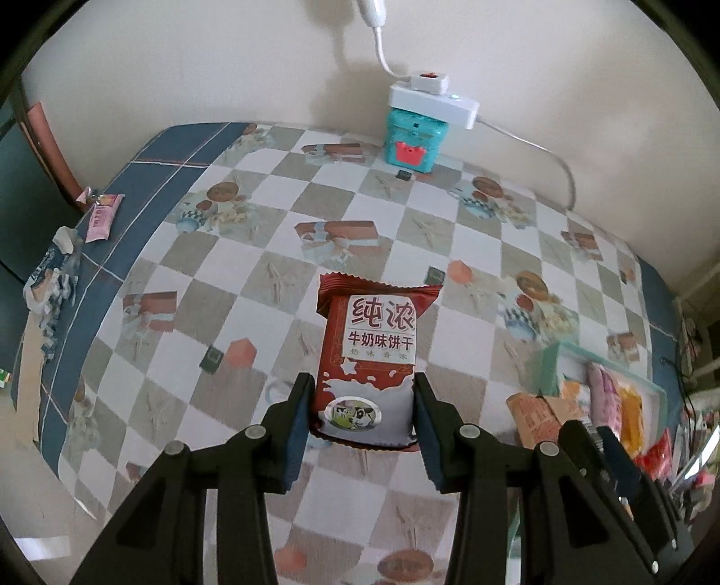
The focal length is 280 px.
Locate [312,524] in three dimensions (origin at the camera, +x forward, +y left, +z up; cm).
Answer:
(18.1, 3.9, -18.4)

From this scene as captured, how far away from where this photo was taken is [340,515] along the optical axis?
186 millimetres

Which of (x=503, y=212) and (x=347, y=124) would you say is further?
(x=347, y=124)

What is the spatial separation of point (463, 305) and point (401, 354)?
0.628 feet

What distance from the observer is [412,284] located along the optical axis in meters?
0.281

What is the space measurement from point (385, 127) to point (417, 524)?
1.690 feet

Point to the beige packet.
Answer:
(533, 416)

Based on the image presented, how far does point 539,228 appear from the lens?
0.337 metres

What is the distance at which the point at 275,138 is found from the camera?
0.383 metres

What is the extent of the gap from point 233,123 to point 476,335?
555 mm

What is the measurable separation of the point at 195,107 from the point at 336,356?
0.624 metres

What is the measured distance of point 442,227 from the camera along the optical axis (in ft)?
1.040

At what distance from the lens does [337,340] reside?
10.8 cm

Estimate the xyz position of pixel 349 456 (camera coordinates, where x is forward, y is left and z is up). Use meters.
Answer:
(0.210, 0.007, -0.124)

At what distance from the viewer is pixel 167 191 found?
330mm

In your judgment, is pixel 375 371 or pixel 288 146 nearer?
pixel 375 371

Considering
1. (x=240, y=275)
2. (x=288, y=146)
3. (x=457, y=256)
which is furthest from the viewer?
(x=288, y=146)

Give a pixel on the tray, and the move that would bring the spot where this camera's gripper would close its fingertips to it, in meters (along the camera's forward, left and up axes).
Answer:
[551,360], offset (0.102, -0.200, -0.018)

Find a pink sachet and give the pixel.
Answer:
(104,216)

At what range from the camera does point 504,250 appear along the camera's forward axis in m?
0.310

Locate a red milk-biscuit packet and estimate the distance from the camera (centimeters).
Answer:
(371, 355), 10.7 centimeters
